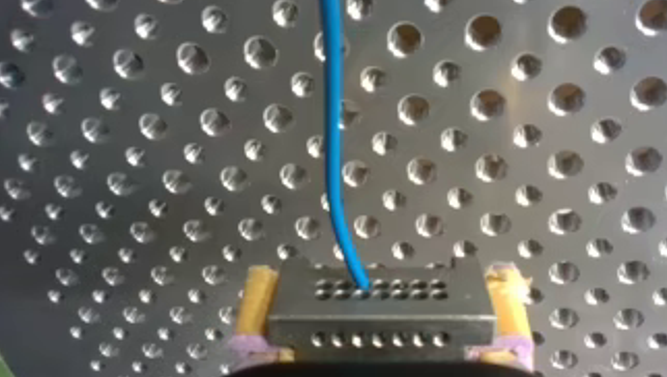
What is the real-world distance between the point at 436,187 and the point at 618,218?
53mm

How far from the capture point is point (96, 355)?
0.267 meters

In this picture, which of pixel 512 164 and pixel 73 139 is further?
pixel 73 139

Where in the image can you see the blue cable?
[328, 90]

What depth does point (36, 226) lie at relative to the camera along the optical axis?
230mm

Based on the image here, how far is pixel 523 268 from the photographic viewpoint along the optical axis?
0.194 metres

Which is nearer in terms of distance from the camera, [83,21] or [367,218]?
[83,21]

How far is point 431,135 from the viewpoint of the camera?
0.572 ft

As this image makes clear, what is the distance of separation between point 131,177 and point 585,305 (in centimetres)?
15.2

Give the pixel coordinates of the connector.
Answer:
(380,320)

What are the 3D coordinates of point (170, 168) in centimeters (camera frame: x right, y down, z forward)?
(-5.1, -0.6, 20.1)

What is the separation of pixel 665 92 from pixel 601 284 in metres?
0.066

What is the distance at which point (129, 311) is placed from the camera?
247 millimetres

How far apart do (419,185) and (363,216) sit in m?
0.022

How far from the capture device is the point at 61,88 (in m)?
0.193

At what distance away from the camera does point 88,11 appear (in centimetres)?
17.6

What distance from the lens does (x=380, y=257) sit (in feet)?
0.668

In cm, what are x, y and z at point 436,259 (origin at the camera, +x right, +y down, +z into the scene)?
(3.3, 2.3, 20.0)

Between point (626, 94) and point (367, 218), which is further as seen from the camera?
point (367, 218)
